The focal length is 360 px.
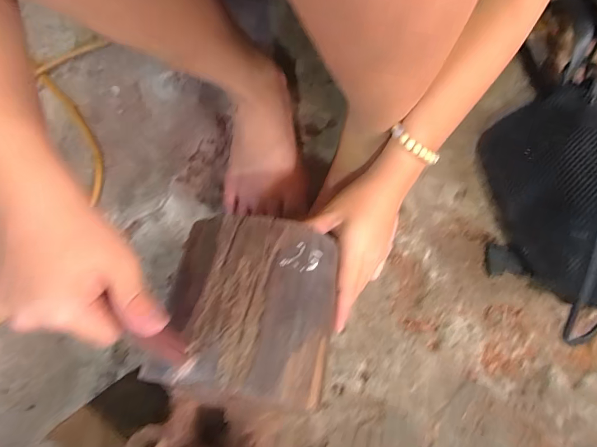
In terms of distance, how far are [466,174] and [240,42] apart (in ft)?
0.807

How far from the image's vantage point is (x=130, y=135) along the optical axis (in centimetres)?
42.7

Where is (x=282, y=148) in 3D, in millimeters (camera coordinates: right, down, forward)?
(-14, -73, 358)

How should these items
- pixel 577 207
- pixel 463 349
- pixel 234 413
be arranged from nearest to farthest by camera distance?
pixel 234 413, pixel 577 207, pixel 463 349

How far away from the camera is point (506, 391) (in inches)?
11.65

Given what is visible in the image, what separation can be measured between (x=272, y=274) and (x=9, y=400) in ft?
0.955

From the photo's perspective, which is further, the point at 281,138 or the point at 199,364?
the point at 281,138

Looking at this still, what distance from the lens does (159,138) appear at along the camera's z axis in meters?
0.425

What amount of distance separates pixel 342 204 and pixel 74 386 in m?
0.292

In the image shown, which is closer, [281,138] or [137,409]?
[137,409]

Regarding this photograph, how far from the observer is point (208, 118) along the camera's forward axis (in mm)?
423

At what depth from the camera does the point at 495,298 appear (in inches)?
12.65

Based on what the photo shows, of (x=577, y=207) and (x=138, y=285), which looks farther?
(x=577, y=207)

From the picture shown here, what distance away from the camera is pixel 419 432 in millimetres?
295

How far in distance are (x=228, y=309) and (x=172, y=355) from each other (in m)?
0.043

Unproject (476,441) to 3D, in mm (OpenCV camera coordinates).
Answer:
(149, 182, 287)

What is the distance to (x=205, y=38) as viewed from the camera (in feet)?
0.866

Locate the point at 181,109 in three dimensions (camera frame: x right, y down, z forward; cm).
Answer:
(-13.2, -13.1, 43.0)

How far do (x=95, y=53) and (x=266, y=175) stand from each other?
281 mm

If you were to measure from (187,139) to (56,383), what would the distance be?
26.6cm

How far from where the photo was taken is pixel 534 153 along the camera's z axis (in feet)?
1.050

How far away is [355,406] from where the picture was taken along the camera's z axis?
311mm

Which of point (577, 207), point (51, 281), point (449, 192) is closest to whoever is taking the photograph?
point (51, 281)
